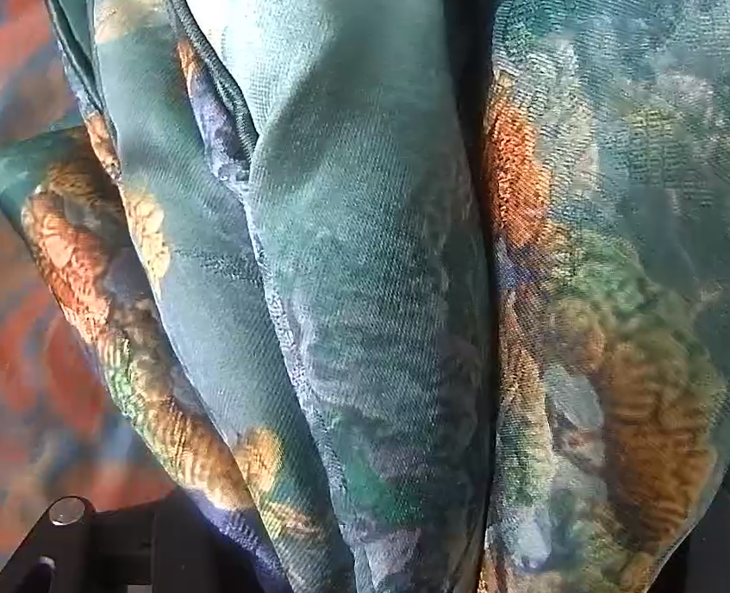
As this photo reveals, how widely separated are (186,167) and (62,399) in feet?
0.384

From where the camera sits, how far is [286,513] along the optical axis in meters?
0.066

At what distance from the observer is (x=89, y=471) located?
0.142 meters

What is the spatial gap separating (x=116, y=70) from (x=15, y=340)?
11.2 cm

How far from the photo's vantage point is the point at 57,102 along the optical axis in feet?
0.583

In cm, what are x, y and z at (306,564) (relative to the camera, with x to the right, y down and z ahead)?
(-0.9, 3.7, 6.7)

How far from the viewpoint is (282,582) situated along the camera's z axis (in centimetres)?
7.3

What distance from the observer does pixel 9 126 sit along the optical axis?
0.163 m

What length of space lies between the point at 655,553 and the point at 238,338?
6.0cm

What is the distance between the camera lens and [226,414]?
0.067 metres

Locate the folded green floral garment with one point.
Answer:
(449, 185)

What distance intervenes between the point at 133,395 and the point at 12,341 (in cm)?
9.5

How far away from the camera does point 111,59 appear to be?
0.230 feet

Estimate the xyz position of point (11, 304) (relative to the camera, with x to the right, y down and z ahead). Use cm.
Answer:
(-11.4, 0.6, 14.2)

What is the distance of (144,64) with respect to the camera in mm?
69
